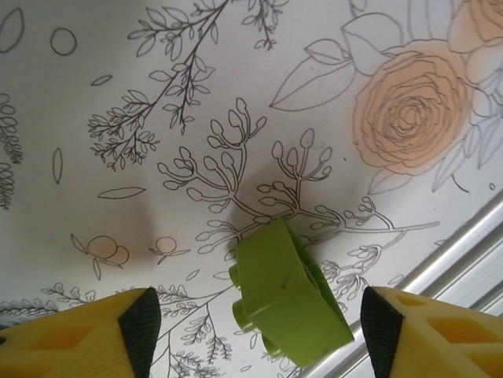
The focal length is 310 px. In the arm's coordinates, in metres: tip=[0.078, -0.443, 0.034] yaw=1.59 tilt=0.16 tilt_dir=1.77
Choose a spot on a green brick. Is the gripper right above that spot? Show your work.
Green brick: pixel (287, 303)
Going straight down, the gripper lands at: (260, 301)
Gap right in the picture ≈ 0.005 m
Gap up in the picture ≈ 0.010 m
Picture right, in the arm's axes = (cos(yaw), sin(yaw)) = (cos(1.59), sin(1.59)) = (-0.019, 1.000)
Picture up, in the arm's axes = (-sin(yaw), cos(yaw)) = (-1.000, -0.019)
Move = gap right × picture right + gap up × picture up = 0.005 × (-0.019, 1.000) + 0.010 × (-1.000, -0.019) = (-0.010, 0.005) m
Target = tip + move = (0.078, -0.443) + (-0.010, 0.005) = (0.068, -0.438) m
Length of the move = √((-0.010)² + 0.005²) = 0.011 m
Lined up (within 0.02 m)? 0.011 < 0.02, so yes
